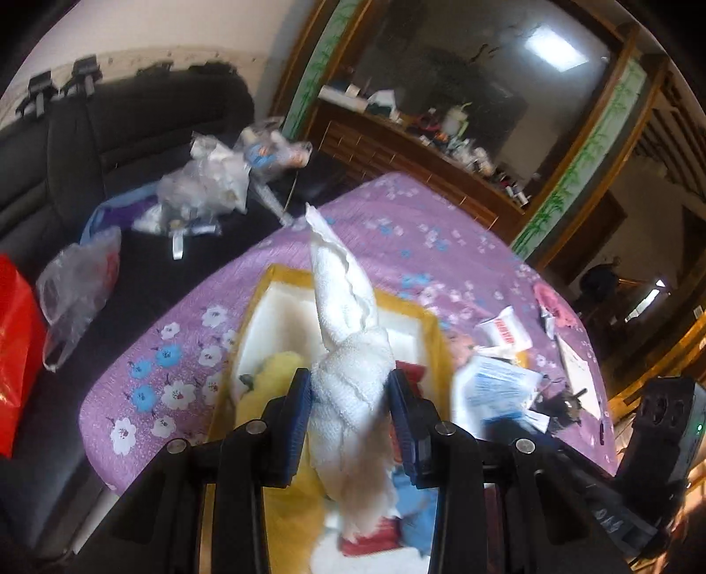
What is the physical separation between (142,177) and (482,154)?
4.725ft

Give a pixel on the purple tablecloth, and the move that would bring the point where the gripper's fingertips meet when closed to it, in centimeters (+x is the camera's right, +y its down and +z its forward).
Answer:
(397, 230), offset (8.9, -17.1, 34.9)

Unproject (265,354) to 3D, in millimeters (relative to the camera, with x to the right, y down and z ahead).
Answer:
(-70, 42, 219)

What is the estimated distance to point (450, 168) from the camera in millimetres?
1102

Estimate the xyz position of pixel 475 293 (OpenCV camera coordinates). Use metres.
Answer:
(0.234, -0.020, 0.462)

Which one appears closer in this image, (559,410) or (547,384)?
(559,410)

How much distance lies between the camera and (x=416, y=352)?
0.968ft

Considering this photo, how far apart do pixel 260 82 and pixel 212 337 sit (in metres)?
1.746

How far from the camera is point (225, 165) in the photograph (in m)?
0.791

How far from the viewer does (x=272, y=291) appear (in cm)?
26.1

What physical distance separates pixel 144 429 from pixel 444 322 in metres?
0.348

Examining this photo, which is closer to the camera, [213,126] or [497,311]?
[497,311]

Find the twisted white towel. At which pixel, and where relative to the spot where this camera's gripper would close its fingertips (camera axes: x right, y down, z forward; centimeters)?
(344,335), offset (-0.2, -2.0, -0.1)

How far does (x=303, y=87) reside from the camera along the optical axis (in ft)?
3.916

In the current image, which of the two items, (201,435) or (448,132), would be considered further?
(448,132)

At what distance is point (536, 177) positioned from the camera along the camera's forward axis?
41.86 inches

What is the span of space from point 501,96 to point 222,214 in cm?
142.2

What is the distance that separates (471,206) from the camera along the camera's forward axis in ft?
3.879

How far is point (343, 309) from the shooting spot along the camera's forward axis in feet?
0.440
